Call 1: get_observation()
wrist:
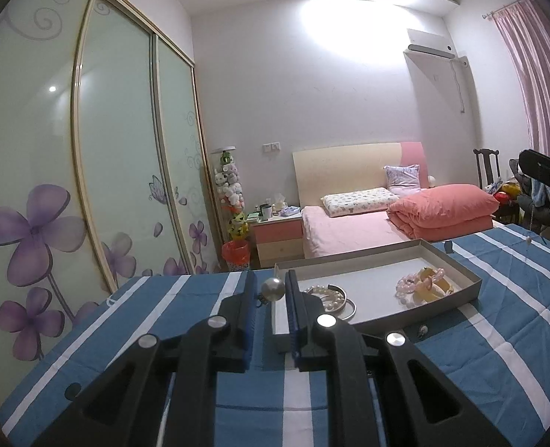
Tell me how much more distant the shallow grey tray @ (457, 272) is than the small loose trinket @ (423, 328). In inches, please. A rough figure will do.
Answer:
3
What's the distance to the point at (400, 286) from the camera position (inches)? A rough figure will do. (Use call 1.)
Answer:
13
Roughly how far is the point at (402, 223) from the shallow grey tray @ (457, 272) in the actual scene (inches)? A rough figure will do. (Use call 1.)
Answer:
46
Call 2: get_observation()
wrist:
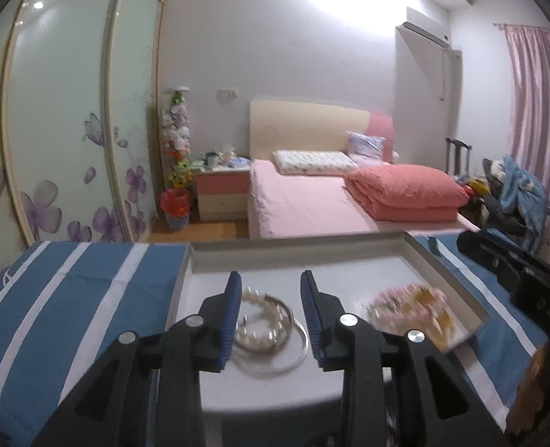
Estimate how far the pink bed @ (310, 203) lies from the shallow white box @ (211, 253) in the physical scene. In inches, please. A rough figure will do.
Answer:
40
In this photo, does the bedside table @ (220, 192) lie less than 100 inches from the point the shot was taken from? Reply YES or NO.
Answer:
YES
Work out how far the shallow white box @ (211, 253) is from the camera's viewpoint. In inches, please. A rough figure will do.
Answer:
11
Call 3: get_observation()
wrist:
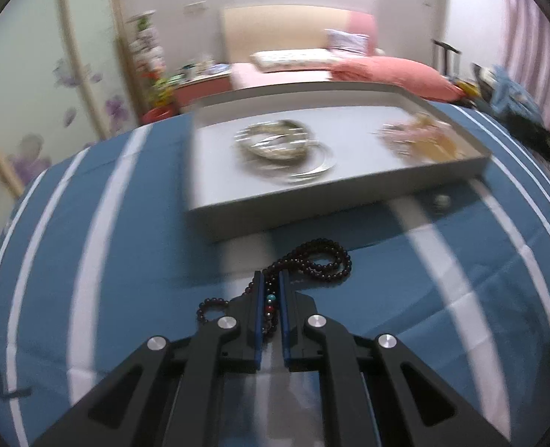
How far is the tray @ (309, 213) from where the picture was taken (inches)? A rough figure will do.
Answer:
6
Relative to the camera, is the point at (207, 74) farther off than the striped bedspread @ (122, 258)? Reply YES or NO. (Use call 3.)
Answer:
YES
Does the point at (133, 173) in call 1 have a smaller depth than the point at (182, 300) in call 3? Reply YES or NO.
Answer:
NO
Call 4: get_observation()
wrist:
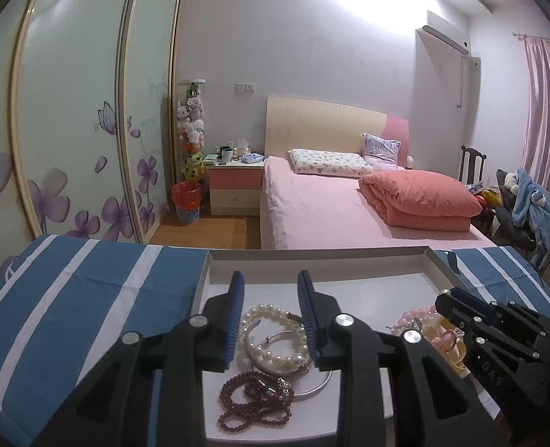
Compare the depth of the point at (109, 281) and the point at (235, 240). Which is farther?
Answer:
point at (235, 240)
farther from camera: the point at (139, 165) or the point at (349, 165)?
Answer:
point at (349, 165)
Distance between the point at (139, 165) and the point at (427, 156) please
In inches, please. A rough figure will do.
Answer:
111
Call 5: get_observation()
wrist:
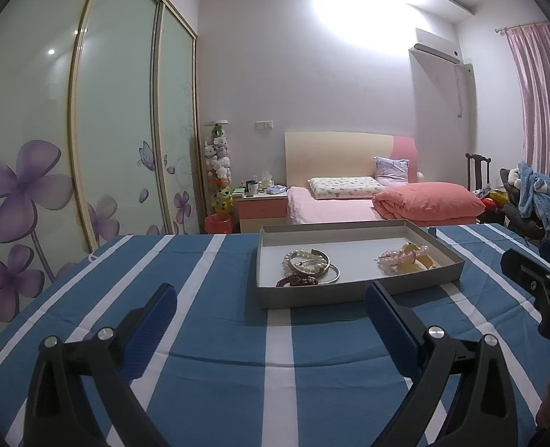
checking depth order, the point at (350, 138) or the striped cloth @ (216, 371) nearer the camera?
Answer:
striped cloth @ (216, 371)
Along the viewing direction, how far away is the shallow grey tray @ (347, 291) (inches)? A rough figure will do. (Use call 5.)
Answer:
10
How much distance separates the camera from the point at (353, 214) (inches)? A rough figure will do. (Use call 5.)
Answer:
59
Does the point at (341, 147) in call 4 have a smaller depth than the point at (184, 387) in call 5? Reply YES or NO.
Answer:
NO
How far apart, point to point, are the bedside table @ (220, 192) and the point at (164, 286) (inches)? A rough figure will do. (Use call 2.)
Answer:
65
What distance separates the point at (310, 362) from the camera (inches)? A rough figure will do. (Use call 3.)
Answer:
3
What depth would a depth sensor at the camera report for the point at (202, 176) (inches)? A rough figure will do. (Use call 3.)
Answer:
7
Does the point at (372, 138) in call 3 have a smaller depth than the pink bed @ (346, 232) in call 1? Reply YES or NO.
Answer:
YES
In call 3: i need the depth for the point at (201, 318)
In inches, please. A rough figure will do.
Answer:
4
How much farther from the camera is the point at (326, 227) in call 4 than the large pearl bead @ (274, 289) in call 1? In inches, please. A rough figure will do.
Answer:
36
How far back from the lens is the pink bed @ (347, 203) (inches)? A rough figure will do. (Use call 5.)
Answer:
69
